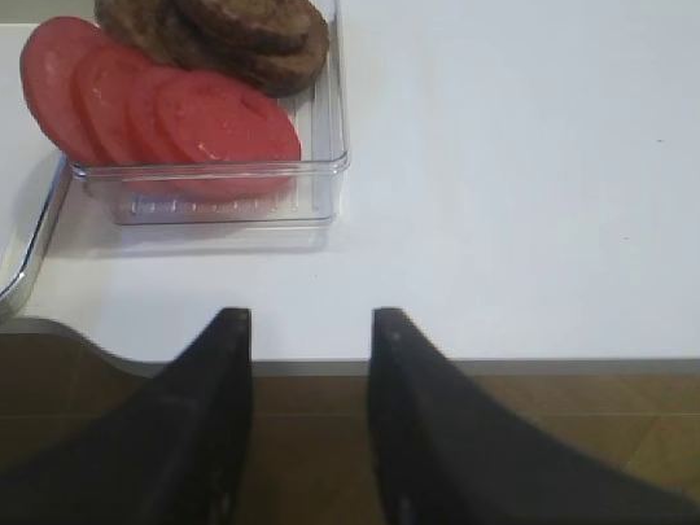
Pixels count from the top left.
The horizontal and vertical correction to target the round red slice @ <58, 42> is 12.0 cm left and 3.7 cm up.
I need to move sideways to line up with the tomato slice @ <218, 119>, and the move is 4.8 cm left.
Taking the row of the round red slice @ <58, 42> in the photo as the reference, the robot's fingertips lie below it.
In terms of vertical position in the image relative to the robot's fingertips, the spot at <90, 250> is further up.
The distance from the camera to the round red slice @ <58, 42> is 30.8 cm.
